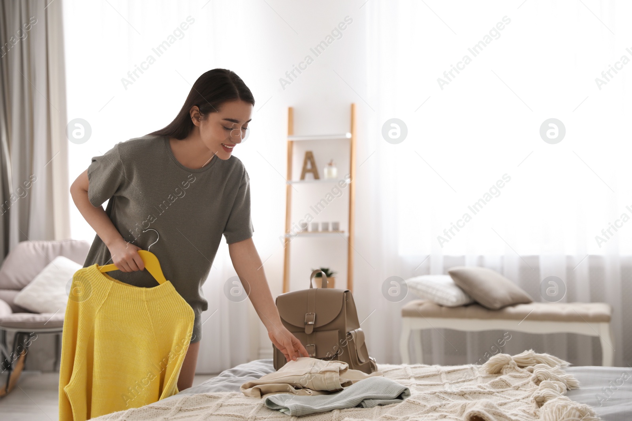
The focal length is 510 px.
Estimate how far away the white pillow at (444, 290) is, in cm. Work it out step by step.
Opposite edges: (405, 280), (474, 301)
Real size ≈ 39.5 cm
Size in the image = √((474 - 405)² + (301 - 280)²) = 72 px
Depth = focal length · real size / size in the image = 510 · 39.5 / 72 = 279.8 cm
